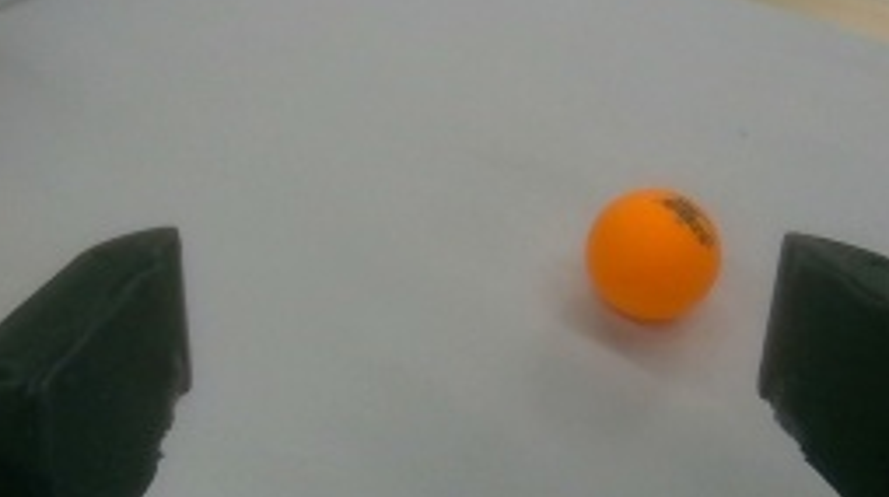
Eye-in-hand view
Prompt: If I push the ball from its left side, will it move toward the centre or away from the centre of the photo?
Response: away from the centre

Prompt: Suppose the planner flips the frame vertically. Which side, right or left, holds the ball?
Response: right

